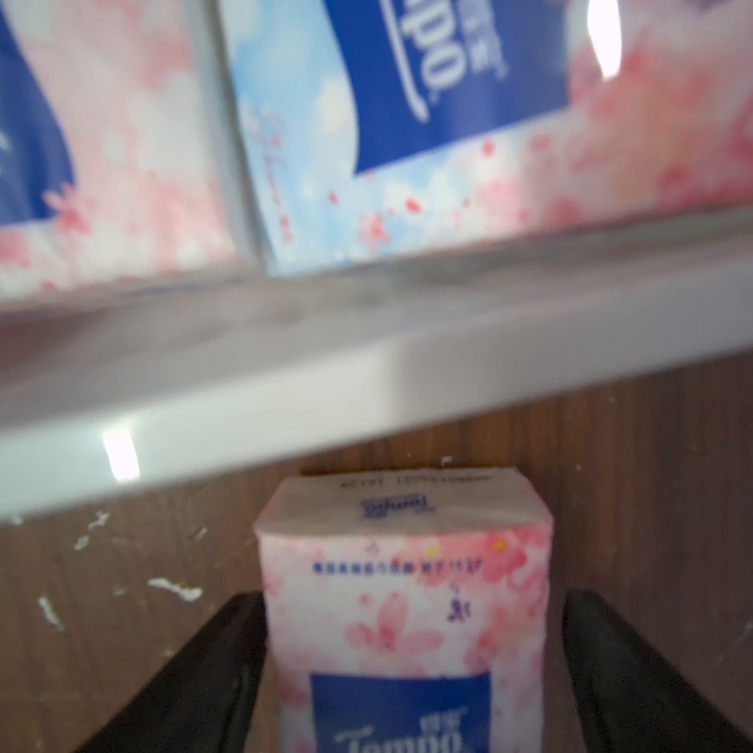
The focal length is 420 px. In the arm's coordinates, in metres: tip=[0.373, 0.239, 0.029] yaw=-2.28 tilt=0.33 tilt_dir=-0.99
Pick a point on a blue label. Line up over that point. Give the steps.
Blue label: pixel (401, 710)
Going straight down, the gripper lands at: (411, 623)
Error right in the image ≈ -0.004 m
Error up in the image ≈ -0.001 m
Image right, in the arm's axes = (cos(yaw), sin(yaw)) = (cos(-2.28), sin(-2.28)) = (-0.651, -0.759)
Image up, in the arm's axes = (-sin(yaw), cos(yaw)) = (0.759, -0.651)
Move = error right × image right + error up × image up = -0.004 × (-0.651, -0.759) + (-0.001) × (0.759, -0.651) = (0.002, 0.004) m
Goal = tip + move = (0.373, 0.239) + (0.002, 0.004) = (0.375, 0.243) m
Distance to move = √(0.002² + 0.004²) = 0.004 m
Lined up already (within 0.02 m)? 0.004 < 0.02, so yes
